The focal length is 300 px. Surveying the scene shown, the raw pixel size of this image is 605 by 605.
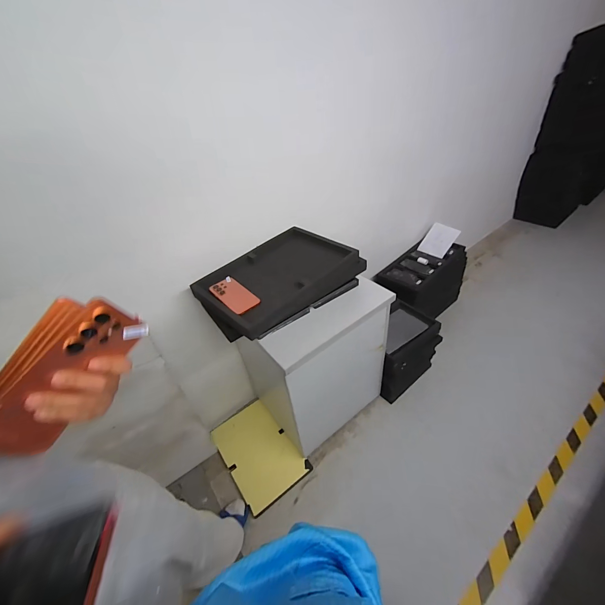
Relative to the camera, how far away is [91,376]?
0.34 m

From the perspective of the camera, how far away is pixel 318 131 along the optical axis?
5.237 feet

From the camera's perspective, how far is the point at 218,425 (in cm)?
128.4

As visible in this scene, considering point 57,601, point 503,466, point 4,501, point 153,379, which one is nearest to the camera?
point 4,501

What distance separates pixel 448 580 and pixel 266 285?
1025mm

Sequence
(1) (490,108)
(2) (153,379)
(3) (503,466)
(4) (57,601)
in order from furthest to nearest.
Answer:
(1) (490,108), (3) (503,466), (2) (153,379), (4) (57,601)

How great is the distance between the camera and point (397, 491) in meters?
1.06

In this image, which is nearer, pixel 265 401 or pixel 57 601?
pixel 57 601

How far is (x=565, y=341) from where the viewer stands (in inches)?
61.49

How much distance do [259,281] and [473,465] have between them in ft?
3.43

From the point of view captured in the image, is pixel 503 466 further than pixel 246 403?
No

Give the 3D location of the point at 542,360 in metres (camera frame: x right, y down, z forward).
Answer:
(1.229, 0.295, 1.521)

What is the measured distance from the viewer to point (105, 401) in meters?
0.36

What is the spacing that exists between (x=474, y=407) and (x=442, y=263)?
71.6 centimetres

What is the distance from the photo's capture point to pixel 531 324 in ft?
5.46

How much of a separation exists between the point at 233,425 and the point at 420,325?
0.93m

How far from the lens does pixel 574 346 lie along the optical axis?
60.14 inches

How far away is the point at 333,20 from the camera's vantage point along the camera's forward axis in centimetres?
212.9

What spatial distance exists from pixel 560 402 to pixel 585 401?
3.57 inches

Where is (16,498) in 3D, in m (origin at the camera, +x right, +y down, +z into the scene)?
(-0.279, 0.191, 0.290)

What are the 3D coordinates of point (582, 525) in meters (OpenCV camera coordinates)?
(0.955, 0.761, 1.013)

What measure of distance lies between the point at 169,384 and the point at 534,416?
1495mm

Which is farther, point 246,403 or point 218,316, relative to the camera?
point 246,403
